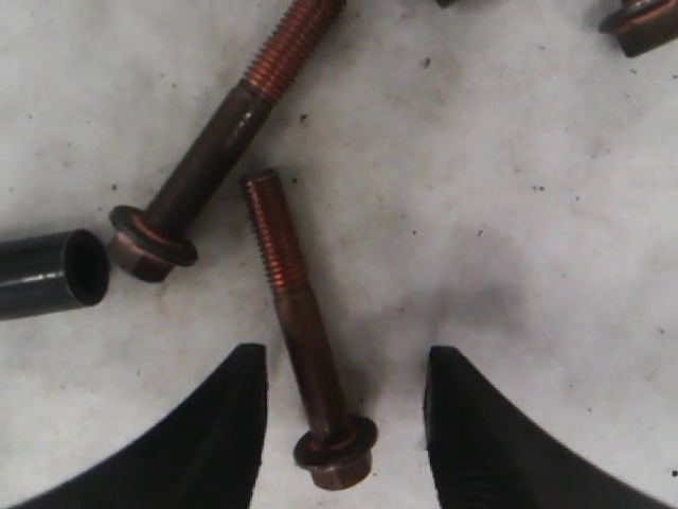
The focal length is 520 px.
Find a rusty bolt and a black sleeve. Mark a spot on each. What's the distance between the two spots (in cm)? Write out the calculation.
Rusty bolt: pixel (308, 349), depth ≈ 11.9 cm
Black sleeve: pixel (49, 274), depth ≈ 11.2 cm
Offset in the image plane ≈ 5.8 cm
Depth offset = 11.9 − 11.2 = 0.7 cm
Distance = √(offset in the image plane² + depth offset²) = √(5.8² + 0.7²) = 5.8 cm
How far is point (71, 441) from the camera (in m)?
0.14
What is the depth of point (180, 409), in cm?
8.5
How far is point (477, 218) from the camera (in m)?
0.12
